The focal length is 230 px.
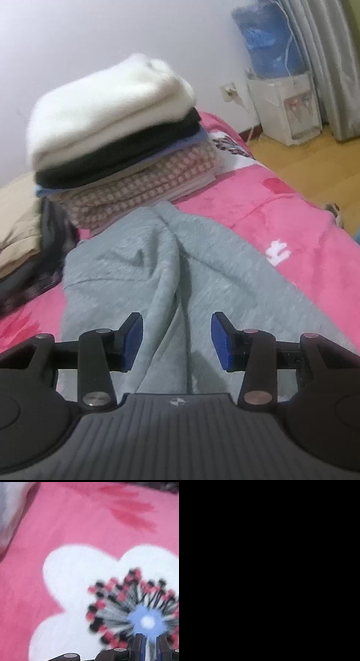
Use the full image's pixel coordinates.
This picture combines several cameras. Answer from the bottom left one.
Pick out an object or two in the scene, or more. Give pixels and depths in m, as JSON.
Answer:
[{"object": "pink blanket", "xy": [77, 514], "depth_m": 0.338}]

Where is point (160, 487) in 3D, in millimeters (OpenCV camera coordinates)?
(135, -172, 426)

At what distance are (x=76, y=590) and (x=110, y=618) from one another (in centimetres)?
4.9

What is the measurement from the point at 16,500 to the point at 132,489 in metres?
0.236

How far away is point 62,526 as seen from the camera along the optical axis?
0.318 m

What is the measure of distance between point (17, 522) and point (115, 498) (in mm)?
181

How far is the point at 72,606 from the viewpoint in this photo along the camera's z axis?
245 millimetres

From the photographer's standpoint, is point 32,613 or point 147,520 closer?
point 32,613

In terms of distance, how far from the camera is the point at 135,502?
0.382 meters

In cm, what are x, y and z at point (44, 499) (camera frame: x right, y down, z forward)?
(-7.5, -11.1, 34.6)

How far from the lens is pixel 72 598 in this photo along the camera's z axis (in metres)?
0.251

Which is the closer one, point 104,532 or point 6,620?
point 6,620

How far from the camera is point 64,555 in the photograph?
0.284 meters

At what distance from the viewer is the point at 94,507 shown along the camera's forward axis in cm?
35.5

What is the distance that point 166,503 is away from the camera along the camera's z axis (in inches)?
15.77

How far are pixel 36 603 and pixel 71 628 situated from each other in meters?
0.046

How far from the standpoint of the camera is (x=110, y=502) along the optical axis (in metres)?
0.372

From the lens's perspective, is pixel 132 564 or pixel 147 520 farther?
pixel 147 520
